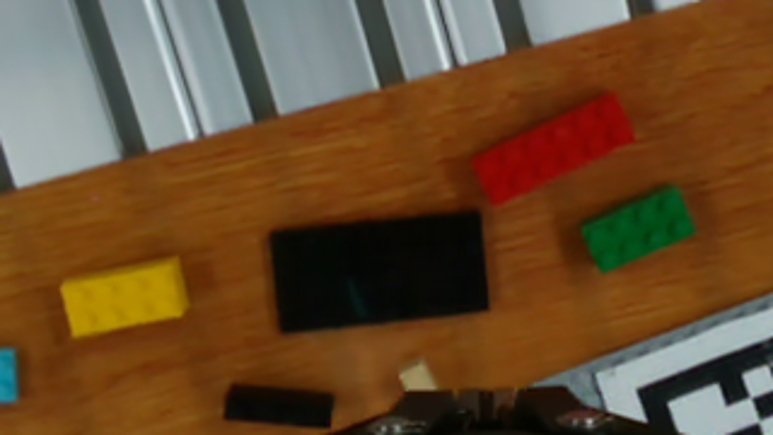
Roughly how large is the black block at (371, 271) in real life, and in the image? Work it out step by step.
Physical size ≈ 6.3 cm
Opposite edges: (277, 282), (483, 260)
Size in pixels = sqrt((483 - 277)^2 + (282 - 260)^2) = 207 px
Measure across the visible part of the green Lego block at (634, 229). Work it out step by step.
Physical size ≈ 3.1 cm
Opposite edges: (591, 248), (684, 208)
Size in pixels = sqrt((684 - 591)^2 + (248 - 208)^2) = 101 px
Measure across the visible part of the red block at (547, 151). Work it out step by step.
Physical size ≈ 4.8 cm
Opposite edges: (481, 183), (625, 115)
Size in pixels = sqrt((625 - 481)^2 + (183 - 115)^2) = 159 px
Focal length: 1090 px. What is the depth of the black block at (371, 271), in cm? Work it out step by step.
Depth = focal length * physical size / size in pixels = 1090 * 6.3 / 207 = 33.2 cm
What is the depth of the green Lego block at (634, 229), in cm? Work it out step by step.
Depth = focal length * physical size / size in pixels = 1090 * 3.1 / 101 = 33.5 cm
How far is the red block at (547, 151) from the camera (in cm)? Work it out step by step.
Depth = focal length * physical size / size in pixels = 1090 * 4.8 / 159 = 32.9 cm
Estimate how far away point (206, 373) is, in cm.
33.5
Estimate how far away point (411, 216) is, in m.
0.330
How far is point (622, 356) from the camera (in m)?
0.343
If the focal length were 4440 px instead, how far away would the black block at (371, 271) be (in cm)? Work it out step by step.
Depth = focal length * physical size / size in pixels = 4440 * 6.3 / 207 = 135.1 cm
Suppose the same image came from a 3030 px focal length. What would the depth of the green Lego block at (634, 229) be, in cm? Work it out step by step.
Depth = focal length * physical size / size in pixels = 3030 * 3.1 / 101 = 93.0 cm
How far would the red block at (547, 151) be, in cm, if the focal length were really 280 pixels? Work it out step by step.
Depth = focal length * physical size / size in pixels = 280 * 4.8 / 159 = 8.5 cm
